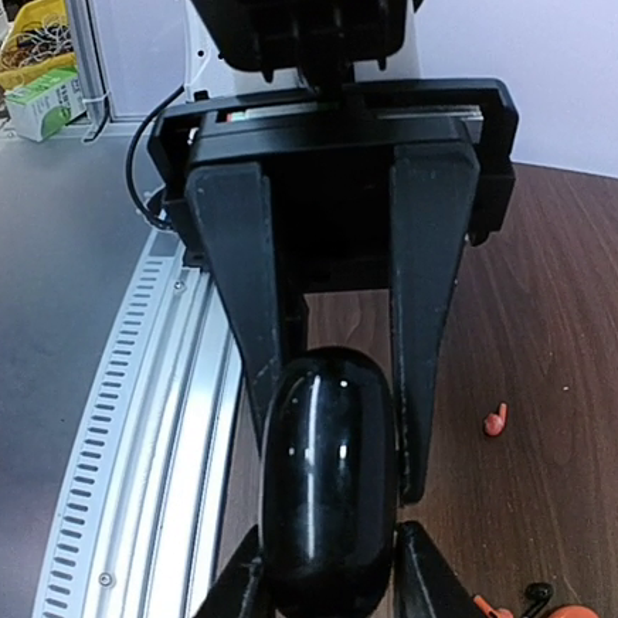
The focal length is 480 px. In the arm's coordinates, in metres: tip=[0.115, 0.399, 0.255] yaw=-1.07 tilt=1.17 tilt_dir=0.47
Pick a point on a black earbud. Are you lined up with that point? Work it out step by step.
Black earbud: pixel (539, 593)
Going straight down, the gripper lands at: (334, 546)
Error right in the picture ≈ 0.162 m
Error up in the picture ≈ 0.006 m (as if seen from straight overhead; perspective puts the point's pixel below the landing spot)
Picture right, in the arm's axes = (cos(yaw), sin(yaw)) = (cos(-1.07), sin(-1.07)) = (0.480, -0.877)
Picture up, in the arm's axes = (-sin(yaw), cos(yaw)) = (0.877, 0.480)
Move = error right × picture right + error up × picture up = 0.162 × (0.480, -0.877) + 0.006 × (0.877, 0.480) = (0.083, -0.139) m
Goal = tip + move = (0.115, 0.399) + (0.083, -0.139) = (0.198, 0.260) m
Length of the move = √(0.083² + (-0.139)²) = 0.162 m
Lined up (within 0.02 m)? 0.162 ≥ 0.02, so no
